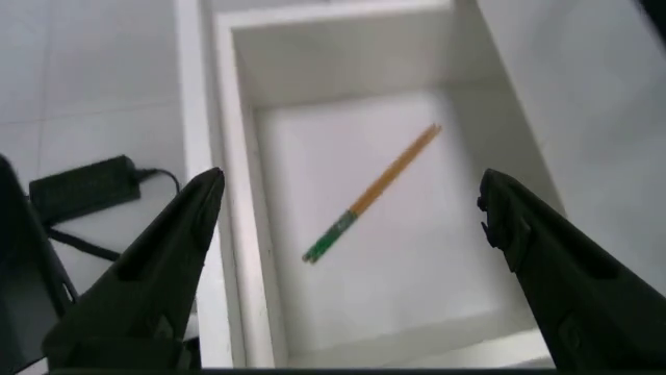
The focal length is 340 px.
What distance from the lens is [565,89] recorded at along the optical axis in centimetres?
20.7

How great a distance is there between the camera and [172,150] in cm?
78.0

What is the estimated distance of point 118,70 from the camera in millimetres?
850

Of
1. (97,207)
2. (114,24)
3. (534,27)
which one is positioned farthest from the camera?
(114,24)

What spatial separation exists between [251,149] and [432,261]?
0.228 m

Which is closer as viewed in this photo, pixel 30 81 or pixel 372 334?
pixel 372 334

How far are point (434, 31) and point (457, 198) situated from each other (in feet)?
0.606

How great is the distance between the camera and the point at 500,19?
25.4 cm

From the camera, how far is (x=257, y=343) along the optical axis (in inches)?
8.65

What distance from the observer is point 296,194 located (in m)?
0.394

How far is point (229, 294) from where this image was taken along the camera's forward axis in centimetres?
20.3

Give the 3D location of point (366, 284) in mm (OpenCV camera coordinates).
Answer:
(41, 105, 366)

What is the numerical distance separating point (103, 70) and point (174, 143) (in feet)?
0.978

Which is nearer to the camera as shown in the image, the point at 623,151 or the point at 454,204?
the point at 623,151

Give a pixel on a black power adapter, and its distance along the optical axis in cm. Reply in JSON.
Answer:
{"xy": [90, 188], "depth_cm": 72.8}

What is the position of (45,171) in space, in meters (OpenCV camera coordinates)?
(-0.667, -0.040, 0.785)

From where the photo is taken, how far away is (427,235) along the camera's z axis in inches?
14.98

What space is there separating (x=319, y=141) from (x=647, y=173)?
304 mm
